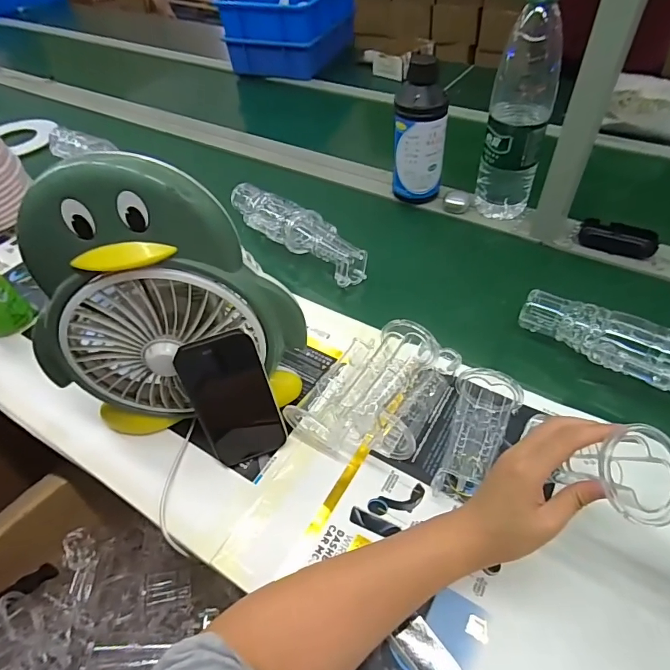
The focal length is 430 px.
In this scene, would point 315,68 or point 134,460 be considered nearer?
point 134,460

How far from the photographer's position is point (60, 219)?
0.348 metres

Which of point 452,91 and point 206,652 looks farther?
point 452,91

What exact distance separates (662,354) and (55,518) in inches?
32.80

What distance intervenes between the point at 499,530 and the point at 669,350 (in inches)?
12.43

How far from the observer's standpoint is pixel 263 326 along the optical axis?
0.440 meters

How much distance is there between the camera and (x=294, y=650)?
0.324 meters

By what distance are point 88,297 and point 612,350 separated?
53.4cm

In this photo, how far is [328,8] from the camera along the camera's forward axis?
3.897 ft

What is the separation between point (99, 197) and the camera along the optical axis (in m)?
0.343

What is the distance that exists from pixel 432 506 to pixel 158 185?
37.9cm

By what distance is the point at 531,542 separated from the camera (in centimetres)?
30.9

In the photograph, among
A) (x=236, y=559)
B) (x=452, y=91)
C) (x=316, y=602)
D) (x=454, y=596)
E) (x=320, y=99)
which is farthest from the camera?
(x=320, y=99)

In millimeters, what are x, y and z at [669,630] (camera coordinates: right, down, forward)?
(279, 246, 341)

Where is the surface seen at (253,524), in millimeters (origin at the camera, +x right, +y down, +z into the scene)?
(-81, 192, 440)

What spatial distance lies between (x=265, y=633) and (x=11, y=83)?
1647 mm

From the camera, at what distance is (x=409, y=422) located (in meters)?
0.483

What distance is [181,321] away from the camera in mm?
479

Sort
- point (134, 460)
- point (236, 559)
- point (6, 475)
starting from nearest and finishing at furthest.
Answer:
point (236, 559) < point (134, 460) < point (6, 475)

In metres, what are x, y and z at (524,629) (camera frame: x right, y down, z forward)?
(0.161, 0.250, 0.354)

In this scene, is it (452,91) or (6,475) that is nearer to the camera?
(6,475)

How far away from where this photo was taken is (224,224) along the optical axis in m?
0.386

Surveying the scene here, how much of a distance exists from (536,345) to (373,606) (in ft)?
1.309
